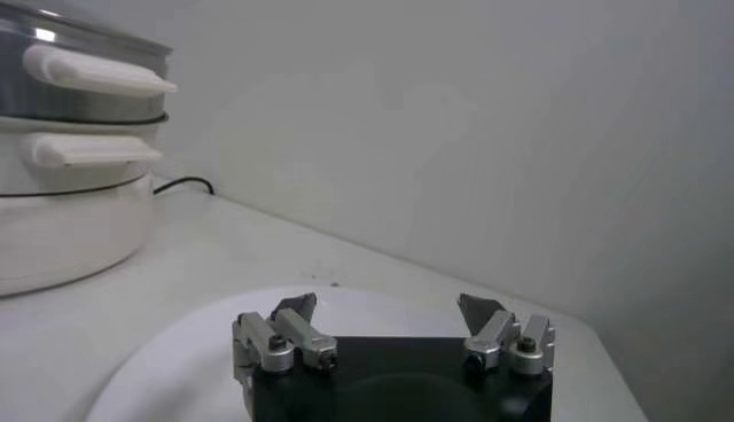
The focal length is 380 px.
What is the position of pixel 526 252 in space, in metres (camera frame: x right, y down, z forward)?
(0.221, 0.057, 0.531)

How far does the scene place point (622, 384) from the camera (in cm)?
39.8

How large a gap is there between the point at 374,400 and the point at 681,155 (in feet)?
1.694

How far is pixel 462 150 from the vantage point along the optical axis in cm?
52.8

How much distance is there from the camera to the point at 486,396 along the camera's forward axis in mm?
129

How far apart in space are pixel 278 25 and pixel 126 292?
43.4 cm

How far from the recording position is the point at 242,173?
2.105 ft

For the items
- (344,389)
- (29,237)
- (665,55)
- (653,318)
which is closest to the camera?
(344,389)

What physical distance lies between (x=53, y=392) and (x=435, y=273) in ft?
1.459

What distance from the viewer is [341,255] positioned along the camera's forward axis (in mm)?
551

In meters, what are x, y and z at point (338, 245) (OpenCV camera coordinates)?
(-0.050, 0.051, 0.582)

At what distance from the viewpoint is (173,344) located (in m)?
0.276

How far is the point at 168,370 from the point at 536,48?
522 mm

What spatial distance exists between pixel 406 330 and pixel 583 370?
0.660 feet

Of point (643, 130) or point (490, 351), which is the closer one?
point (490, 351)

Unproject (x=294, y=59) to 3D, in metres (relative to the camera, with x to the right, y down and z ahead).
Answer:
(-0.119, -0.236, 0.576)

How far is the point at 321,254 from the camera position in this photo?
1.766 feet

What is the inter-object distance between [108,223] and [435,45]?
0.439 m

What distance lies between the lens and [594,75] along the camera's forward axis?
1.516ft

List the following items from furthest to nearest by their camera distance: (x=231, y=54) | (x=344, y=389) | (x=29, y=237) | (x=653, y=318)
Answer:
(x=231, y=54) > (x=653, y=318) > (x=29, y=237) > (x=344, y=389)

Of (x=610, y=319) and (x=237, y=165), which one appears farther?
(x=237, y=165)

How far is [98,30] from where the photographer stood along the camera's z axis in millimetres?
281

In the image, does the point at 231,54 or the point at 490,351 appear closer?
the point at 490,351
